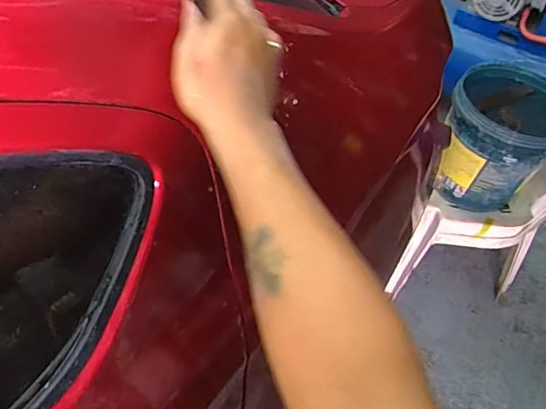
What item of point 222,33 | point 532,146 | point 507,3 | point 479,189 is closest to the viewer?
point 222,33

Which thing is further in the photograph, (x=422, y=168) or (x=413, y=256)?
(x=413, y=256)

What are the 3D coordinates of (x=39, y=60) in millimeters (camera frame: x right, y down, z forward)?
(-163, -101, 330)

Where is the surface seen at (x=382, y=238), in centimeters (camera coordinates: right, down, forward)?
(24.4, 7.5, 108.7)

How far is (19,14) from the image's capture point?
1.041 ft

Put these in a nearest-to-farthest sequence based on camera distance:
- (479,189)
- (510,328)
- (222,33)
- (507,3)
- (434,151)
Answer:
1. (222,33)
2. (434,151)
3. (479,189)
4. (510,328)
5. (507,3)

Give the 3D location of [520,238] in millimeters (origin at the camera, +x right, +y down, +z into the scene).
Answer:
(764, 104, 1515)

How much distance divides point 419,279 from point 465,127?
0.725m

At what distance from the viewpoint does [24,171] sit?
13.53 inches

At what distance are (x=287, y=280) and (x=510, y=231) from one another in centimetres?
131.5

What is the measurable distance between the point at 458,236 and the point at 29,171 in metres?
1.339

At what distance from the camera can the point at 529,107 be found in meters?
1.334

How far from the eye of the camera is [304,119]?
1326mm

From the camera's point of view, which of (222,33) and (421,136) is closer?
(222,33)

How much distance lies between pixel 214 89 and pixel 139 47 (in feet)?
0.240

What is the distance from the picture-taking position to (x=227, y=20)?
1.287 ft

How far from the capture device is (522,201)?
1.478m

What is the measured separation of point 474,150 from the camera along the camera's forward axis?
1315 millimetres

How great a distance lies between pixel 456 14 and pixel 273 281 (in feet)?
7.123

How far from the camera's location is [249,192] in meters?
0.368

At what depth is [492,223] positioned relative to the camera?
4.731 ft

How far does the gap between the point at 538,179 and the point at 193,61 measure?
140.6 centimetres
